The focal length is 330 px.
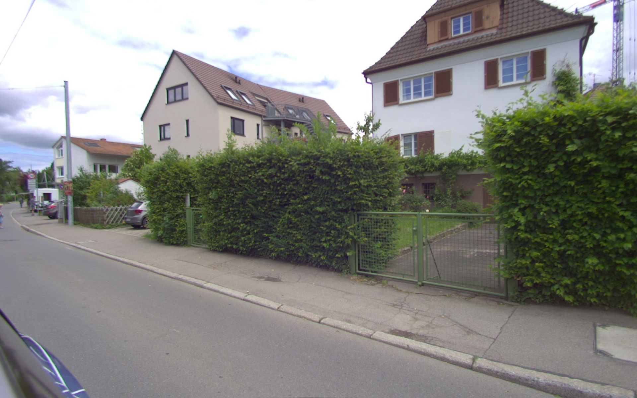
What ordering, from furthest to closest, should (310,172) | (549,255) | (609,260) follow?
1. (310,172)
2. (549,255)
3. (609,260)

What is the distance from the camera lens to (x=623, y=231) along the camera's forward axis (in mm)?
3778

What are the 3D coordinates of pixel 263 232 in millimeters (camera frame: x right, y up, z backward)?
(-1164, -776, -7734)

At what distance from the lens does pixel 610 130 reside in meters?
3.73

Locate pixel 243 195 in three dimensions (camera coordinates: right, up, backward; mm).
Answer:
(-1670, 58, -7820)

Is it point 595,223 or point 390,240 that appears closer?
point 595,223

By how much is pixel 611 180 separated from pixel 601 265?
0.96 meters

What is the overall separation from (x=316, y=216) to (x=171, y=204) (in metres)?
5.89

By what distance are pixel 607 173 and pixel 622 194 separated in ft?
0.88

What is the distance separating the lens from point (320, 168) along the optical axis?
6294 mm

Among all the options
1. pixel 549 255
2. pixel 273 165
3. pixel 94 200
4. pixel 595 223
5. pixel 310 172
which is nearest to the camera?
pixel 595 223

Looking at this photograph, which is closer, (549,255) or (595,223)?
(595,223)

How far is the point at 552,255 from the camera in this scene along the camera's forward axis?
422 centimetres

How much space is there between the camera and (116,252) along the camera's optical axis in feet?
33.5

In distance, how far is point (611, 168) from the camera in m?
3.75

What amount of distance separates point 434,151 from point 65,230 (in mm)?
20394

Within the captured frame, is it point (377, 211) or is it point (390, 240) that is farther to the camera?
point (377, 211)

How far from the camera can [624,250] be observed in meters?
3.76

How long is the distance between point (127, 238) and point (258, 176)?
8.47 meters

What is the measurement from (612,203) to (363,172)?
342 centimetres

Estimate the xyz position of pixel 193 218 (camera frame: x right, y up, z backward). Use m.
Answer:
(-3.82, -0.63, -10.51)

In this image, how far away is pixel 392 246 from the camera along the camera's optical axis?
591 centimetres

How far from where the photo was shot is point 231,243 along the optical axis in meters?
8.59
